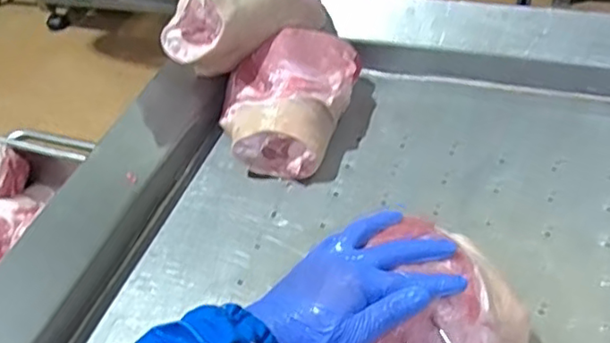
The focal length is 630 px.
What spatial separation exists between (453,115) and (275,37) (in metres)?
0.262

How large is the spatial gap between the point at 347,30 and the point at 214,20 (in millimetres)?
245

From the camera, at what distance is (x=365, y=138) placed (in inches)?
33.46

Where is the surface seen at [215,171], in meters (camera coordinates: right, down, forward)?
(-0.118, 0.001, 0.825)

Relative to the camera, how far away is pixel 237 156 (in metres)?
0.791

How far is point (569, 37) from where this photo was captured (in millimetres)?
839

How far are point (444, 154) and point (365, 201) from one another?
0.127m

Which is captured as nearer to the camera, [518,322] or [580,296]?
[518,322]

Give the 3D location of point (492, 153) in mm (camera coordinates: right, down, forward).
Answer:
(238, -23, 796)

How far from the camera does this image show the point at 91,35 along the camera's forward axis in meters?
2.756

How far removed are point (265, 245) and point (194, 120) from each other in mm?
218

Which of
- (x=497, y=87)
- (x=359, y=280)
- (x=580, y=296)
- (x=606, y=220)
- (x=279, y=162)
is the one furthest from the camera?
(x=497, y=87)

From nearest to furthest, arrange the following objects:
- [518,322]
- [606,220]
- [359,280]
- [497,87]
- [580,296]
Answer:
[359,280] → [518,322] → [580,296] → [606,220] → [497,87]

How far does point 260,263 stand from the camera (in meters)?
0.716

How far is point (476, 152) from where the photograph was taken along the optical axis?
802 millimetres

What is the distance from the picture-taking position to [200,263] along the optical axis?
0.723m

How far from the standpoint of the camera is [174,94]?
0.832m

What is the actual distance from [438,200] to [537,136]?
0.165m

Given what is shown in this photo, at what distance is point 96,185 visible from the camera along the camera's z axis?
27.43 inches

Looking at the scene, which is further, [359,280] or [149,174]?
[149,174]

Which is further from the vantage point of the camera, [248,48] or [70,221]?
[248,48]

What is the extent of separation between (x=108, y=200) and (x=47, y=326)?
0.491ft

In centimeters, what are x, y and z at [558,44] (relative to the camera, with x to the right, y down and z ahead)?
(34.2, -17.2, 84.4)
